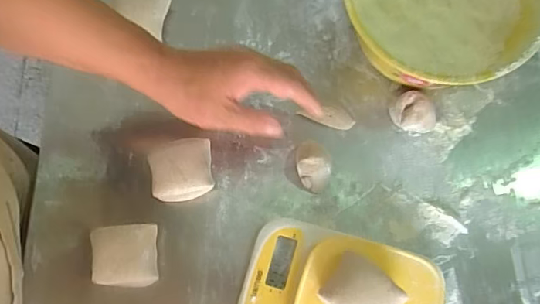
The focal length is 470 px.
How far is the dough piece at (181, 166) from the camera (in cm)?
49.9
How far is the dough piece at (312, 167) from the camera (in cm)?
50.4
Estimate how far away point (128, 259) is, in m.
0.460
